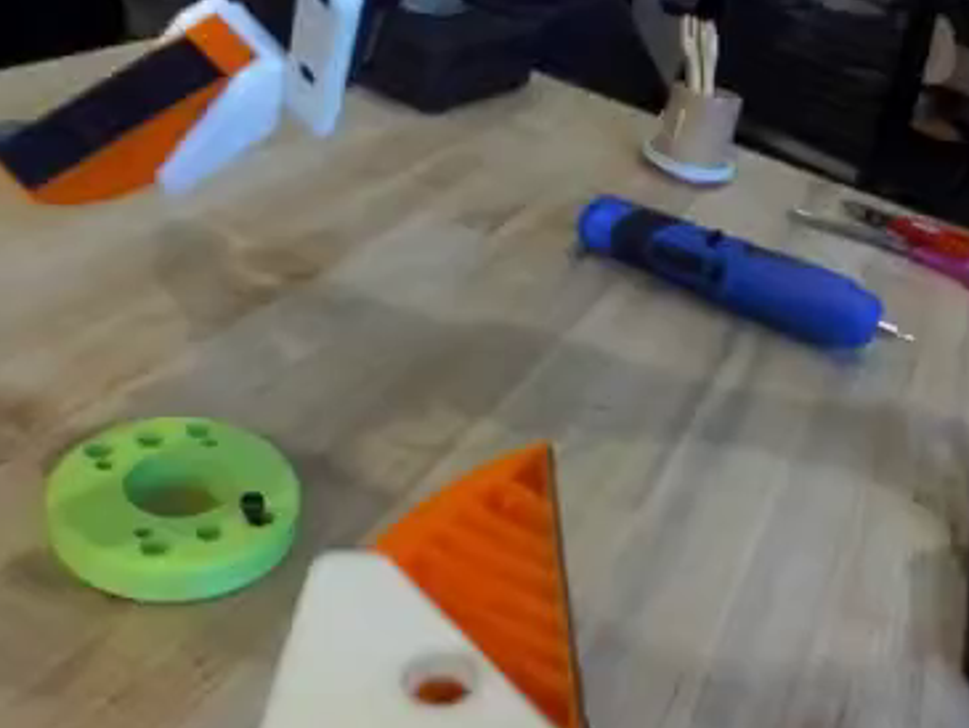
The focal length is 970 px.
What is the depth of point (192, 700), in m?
0.31
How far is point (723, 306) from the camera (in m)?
0.64
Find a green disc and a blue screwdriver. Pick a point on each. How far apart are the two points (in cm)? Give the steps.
Green disc: at (176, 495), depth ≈ 37.7 cm
Blue screwdriver: at (771, 285), depth ≈ 60.5 cm
Offset across the image ≈ 30.5 cm
Depth offset = 60.5 - 37.7 = 22.8 cm
Straight-line distance = √(offset across the image² + depth offset²) = √(30.5² + 22.8²) = 38.1 cm
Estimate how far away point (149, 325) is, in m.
0.47
